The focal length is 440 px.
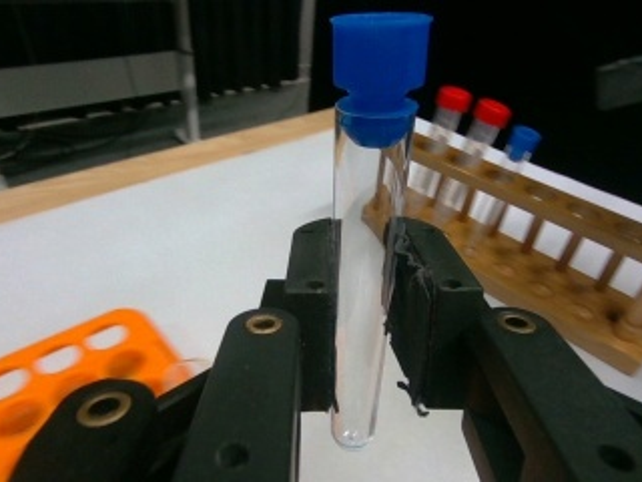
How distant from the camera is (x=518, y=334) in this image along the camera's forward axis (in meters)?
0.069

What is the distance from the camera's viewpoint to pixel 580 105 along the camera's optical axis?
93.3cm

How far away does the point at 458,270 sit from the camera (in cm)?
8.1

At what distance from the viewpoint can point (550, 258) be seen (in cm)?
36.1

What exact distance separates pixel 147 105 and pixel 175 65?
517 mm

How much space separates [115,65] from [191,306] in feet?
5.333

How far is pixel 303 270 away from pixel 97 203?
375 mm

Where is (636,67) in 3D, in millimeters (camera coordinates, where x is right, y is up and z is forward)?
(162, 89, 220)

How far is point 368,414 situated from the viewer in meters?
0.101

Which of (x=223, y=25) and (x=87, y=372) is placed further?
(x=223, y=25)

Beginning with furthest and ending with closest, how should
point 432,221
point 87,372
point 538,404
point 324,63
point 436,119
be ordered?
point 324,63
point 432,221
point 436,119
point 87,372
point 538,404

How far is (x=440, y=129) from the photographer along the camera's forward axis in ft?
1.091

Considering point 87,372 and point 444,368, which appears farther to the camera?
point 87,372

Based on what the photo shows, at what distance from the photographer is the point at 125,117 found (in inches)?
82.48

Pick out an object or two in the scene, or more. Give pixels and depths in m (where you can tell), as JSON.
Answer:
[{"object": "blue cap", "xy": [378, 119], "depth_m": 0.064}, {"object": "wooden rack", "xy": [550, 250]}]

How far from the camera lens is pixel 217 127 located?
2110 mm

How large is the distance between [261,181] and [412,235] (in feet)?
1.231

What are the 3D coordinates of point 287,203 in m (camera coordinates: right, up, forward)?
(-0.032, 0.036, 0.423)
